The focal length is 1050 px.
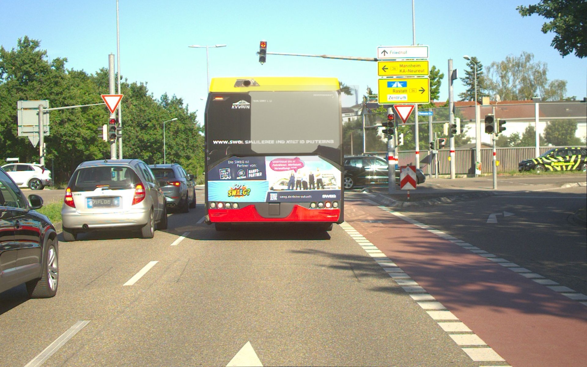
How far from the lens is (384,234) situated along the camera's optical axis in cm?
2137

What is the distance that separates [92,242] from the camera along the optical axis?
797 inches

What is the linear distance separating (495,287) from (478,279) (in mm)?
883

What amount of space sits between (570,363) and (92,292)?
6.38 m

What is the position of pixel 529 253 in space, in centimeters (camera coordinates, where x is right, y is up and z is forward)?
(396, -122, 1744)

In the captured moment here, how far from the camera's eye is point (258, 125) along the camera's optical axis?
62.0ft

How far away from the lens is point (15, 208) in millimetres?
10688

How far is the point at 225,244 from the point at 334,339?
391 inches

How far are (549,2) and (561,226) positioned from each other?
509cm

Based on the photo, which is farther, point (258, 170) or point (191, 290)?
point (258, 170)

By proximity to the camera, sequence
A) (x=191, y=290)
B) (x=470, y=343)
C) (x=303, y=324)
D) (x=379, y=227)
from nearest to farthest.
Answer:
1. (x=470, y=343)
2. (x=303, y=324)
3. (x=191, y=290)
4. (x=379, y=227)

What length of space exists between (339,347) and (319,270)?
19.5ft

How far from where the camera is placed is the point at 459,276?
45.8 ft

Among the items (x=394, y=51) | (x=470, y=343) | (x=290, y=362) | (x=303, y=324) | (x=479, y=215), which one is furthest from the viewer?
(x=394, y=51)

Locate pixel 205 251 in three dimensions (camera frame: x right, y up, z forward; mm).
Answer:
(-1431, -1187, 17467)

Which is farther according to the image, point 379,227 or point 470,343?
point 379,227

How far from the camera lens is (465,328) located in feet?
32.0

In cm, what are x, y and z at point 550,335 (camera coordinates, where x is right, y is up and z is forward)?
(232, -138, 939)

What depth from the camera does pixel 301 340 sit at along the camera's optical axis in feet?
29.7

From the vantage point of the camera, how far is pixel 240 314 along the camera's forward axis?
1047cm

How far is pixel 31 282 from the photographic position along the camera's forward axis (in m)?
10.8

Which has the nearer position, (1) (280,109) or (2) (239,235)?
(1) (280,109)

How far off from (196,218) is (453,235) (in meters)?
8.00
